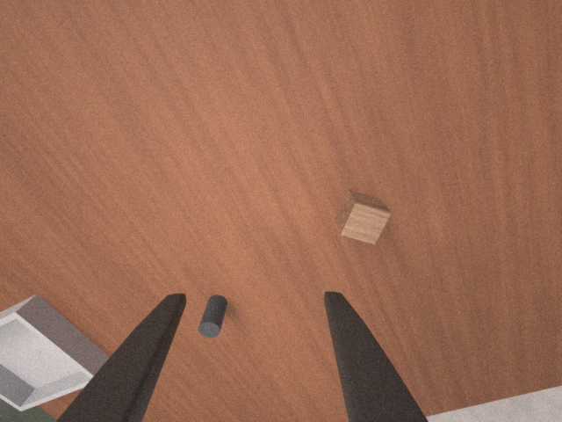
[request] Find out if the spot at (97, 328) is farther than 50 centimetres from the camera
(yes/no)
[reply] No
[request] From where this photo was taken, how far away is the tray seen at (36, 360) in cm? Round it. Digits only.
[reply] 29
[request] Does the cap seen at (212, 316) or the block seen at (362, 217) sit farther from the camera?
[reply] cap
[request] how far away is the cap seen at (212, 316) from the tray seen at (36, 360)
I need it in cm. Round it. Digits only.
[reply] 22
